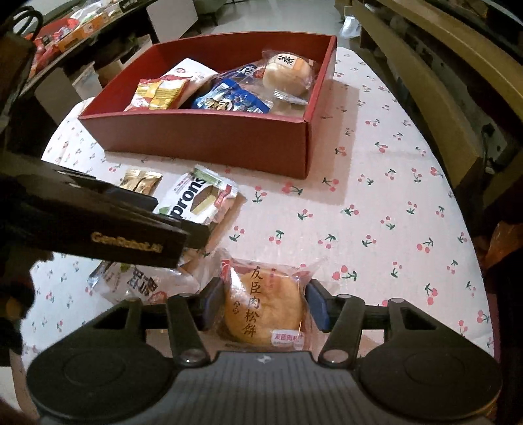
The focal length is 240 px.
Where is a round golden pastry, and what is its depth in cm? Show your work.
Location: (277, 297)
Endpoints: (262, 345), (266, 269)
Size in pixels = √((266 - 262)² + (345 - 269)²) = 76 px
Physical size ≈ 4.3 cm
Depth = focal length · physical size / size in pixels = 240 · 4.3 / 76 = 13.6 cm
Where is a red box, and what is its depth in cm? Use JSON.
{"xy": [264, 142], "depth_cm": 18.3}
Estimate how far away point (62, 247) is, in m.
0.07
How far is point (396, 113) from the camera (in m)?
0.25
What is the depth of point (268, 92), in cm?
23.6
